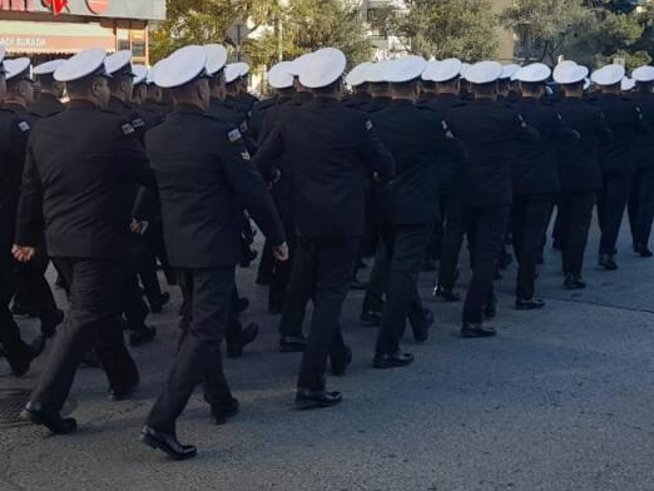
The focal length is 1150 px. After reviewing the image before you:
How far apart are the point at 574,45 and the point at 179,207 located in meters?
58.4

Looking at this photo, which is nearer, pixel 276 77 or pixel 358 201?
pixel 358 201

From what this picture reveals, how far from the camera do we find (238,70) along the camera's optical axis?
11272 millimetres

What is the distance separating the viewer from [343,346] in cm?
720

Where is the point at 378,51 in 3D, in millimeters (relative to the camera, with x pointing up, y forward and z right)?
(9405, 55205, 2517)

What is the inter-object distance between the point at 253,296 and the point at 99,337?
3.75m

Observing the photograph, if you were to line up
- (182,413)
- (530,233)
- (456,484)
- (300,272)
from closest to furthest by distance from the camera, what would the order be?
(456,484) → (182,413) → (300,272) → (530,233)

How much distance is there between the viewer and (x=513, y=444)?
570 centimetres

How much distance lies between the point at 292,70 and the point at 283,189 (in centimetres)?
273

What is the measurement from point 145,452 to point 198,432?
42cm

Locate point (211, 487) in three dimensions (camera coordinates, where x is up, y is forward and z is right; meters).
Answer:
(-1.05, 5.11, -0.51)

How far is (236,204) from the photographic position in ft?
18.9

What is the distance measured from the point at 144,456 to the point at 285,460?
669 mm

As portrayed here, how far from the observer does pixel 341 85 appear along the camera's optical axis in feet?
23.1

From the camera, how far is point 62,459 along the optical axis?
5475mm

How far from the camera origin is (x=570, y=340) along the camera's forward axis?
316 inches

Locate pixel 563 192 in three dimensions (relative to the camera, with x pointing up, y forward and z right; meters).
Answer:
(0.48, 10.13, 2.07)

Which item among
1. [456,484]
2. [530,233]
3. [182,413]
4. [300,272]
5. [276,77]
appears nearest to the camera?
[456,484]

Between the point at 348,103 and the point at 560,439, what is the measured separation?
3.03m

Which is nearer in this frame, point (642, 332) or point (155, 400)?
point (155, 400)

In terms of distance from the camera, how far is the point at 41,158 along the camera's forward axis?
5.73 metres

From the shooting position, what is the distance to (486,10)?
171 feet

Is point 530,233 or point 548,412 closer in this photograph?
point 548,412
